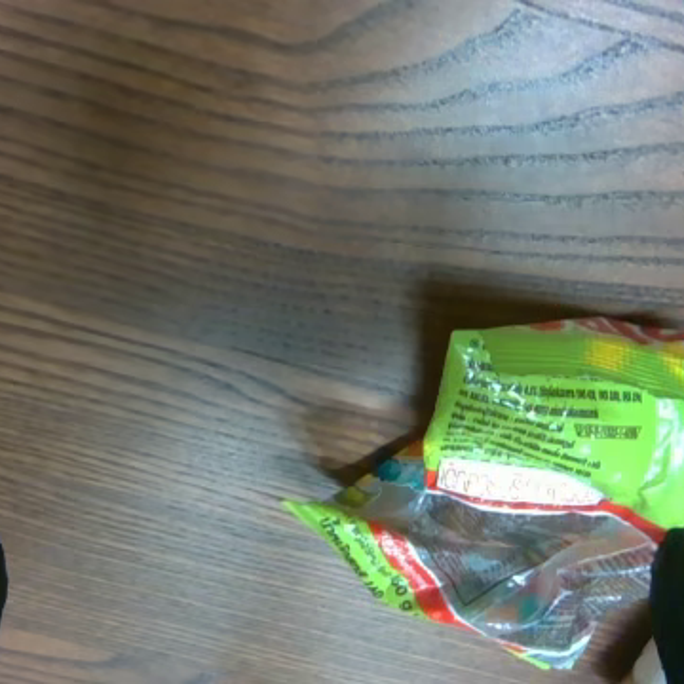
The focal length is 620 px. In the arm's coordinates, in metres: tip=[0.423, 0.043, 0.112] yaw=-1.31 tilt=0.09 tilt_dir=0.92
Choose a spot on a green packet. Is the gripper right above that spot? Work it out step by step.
Green packet: at (603, 443)
Where the gripper would land: (336, 309)
Gap right in the image ≈ 0.071 m
Gap up in the image ≈ -0.016 m
Image right, in the arm's axes = (cos(yaw), sin(yaw)) = (cos(-1.31), sin(-1.31)) = (0.258, -0.966)
Image up, in the arm's axes = (-sin(yaw), cos(yaw)) = (0.966, 0.258)
Move = gap right × image right + gap up × image up = 0.071 × (0.258, -0.966) + (-0.016) × (0.966, 0.258) = (0.003, -0.073) m
Goal = tip + move = (0.423, 0.043) + (0.003, -0.073) = (0.426, -0.030) m
Distance to move = √(0.003² + (-0.073)²) = 0.073 m
Lined up (within 0.02 m)? 0.073 ≥ 0.02, so no
